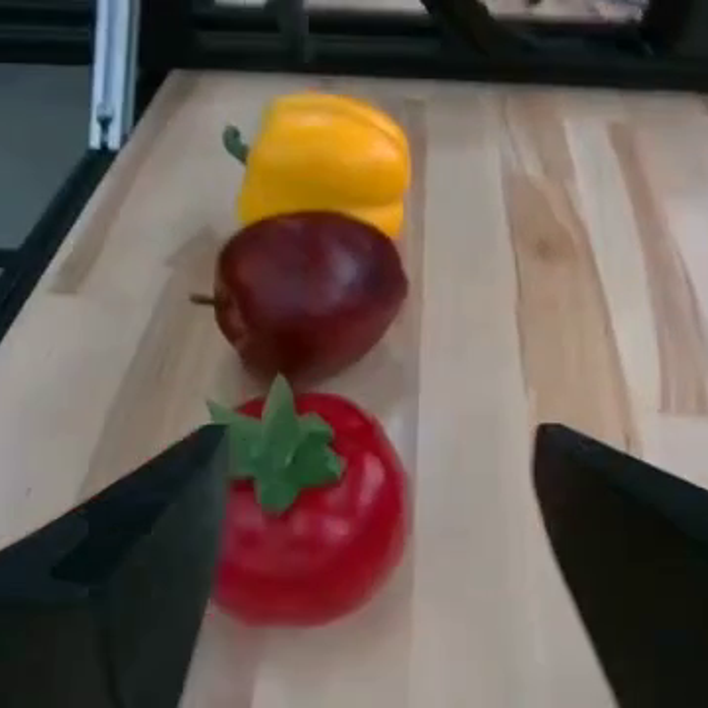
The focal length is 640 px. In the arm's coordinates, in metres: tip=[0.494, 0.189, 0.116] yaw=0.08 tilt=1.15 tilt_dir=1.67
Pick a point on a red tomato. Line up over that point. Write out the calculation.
Red tomato: pixel (307, 561)
Spot straight below the gripper: (380, 687)
Offset right in the picture ≈ -0.019 m
Offset up in the picture ≈ 0.014 m
Picture right, in the arm's axes = (cos(yaw), sin(yaw)) = (cos(0.08), sin(0.08)) = (0.997, 0.080)
Picture up, in the arm's axes = (-sin(yaw), cos(yaw)) = (-0.080, 0.997)
Move = offset right × picture right + offset up × picture up = -0.019 × (0.997, 0.080) + 0.014 × (-0.080, 0.997) = (-0.020, 0.012) m
New position = tip + move = (0.494, 0.189) + (-0.020, 0.012) = (0.474, 0.201) m
Length of the move = √((-0.020)² + 0.012²) = 0.023 m
Lined up before moving (within 0.02 m)? 0.023 ≥ 0.02, so no
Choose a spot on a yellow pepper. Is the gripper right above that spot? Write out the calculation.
Yellow pepper: pixel (325, 160)
Spot straight below the gripper: (380, 687)
Offset right in the picture ≈ -0.017 m
Offset up in the picture ≈ 0.187 m
Picture right, in the arm's axes = (cos(yaw), sin(yaw)) = (cos(0.08), sin(0.08)) = (0.997, 0.080)
Picture up, in the arm's axes = (-sin(yaw), cos(yaw)) = (-0.080, 0.997)
Move = offset right × picture right + offset up × picture up = -0.017 × (0.997, 0.080) + 0.187 × (-0.080, 0.997) = (-0.032, 0.185) m
New position = tip + move = (0.494, 0.189) + (-0.032, 0.185) = (0.462, 0.374) m
Length of the move = √((-0.032)² + 0.185²) = 0.188 m
Lined up (within 0.02 m)? 0.188 ≥ 0.02, so no
